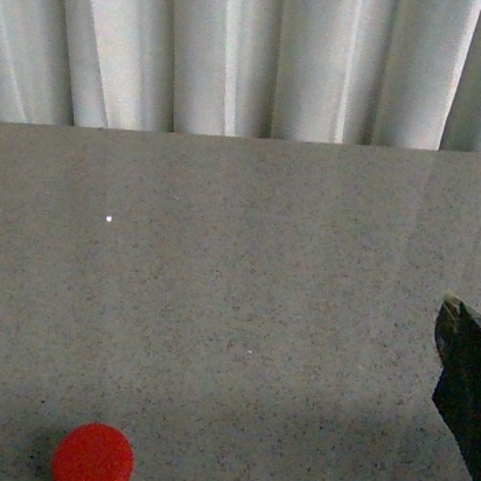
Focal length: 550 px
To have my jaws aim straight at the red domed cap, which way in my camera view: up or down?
Down
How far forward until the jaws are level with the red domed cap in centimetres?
7.9 centimeters
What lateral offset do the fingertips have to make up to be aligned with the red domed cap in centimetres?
4.1 centimeters left
